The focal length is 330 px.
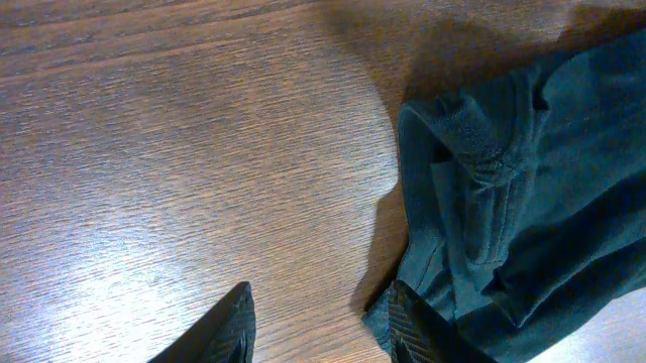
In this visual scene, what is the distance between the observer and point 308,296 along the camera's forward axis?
0.17 meters

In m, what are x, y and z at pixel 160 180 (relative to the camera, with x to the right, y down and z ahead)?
(-0.063, -0.001, 0.126)

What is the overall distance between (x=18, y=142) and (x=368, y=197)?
0.13m

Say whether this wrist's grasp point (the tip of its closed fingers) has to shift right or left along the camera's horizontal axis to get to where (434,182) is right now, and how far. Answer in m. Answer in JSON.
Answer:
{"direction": "right", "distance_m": 0.047}

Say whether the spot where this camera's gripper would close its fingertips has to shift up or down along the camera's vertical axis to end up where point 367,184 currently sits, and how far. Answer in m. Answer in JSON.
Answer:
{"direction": "up", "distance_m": 0.033}

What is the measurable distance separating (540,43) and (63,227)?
205 millimetres

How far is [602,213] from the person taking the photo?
150 millimetres

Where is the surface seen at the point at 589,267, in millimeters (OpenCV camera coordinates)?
(143, 46, 174)

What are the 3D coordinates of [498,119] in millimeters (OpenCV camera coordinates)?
(62, -22, 116)

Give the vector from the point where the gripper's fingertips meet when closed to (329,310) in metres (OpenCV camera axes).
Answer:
(0.004, 0.035, 0.080)

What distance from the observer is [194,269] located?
5.80 inches

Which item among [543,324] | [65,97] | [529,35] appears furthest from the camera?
[543,324]

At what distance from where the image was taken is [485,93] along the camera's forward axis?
12.2cm

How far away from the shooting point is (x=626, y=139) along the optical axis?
0.14 metres

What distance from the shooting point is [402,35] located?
12.1 centimetres

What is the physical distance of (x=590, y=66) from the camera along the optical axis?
0.418 ft

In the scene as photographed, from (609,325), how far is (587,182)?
0.558 ft

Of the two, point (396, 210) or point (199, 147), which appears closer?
point (199, 147)

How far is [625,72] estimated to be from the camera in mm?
129

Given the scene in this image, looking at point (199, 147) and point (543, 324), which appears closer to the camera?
point (199, 147)

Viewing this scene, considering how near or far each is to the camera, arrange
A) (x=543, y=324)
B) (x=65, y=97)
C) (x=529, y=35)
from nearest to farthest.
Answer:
1. (x=65, y=97)
2. (x=529, y=35)
3. (x=543, y=324)

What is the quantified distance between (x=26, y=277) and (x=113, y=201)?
0.05 m

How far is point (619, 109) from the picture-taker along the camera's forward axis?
13.4 cm

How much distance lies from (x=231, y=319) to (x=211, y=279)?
0.287ft

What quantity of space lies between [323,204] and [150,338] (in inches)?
4.29

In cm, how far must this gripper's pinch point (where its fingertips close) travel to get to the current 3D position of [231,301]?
2.7

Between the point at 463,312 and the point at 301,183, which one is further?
the point at 463,312
